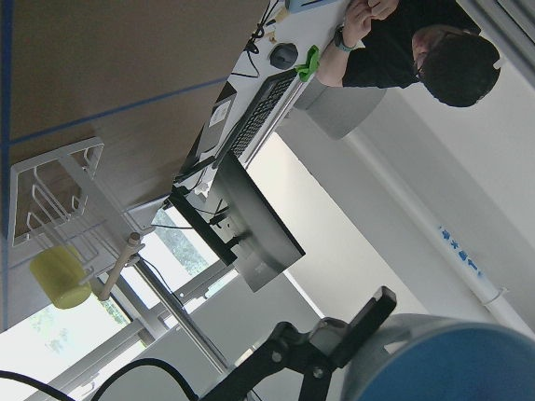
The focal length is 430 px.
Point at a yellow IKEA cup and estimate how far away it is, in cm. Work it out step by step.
Pixel: (57, 269)
Edges: (48, 249), (72, 307)
Span in pixels = sqrt((72 - 48)**2 + (307 - 249)**2) = 63 px
Physical span ~ 9.8 cm
Distance from the camera = focal length * physical span / span in pixels = 430 * 9.8 / 63 = 66.9 cm
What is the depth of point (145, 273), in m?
1.340
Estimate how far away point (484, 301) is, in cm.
252.8
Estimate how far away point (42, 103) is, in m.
0.513
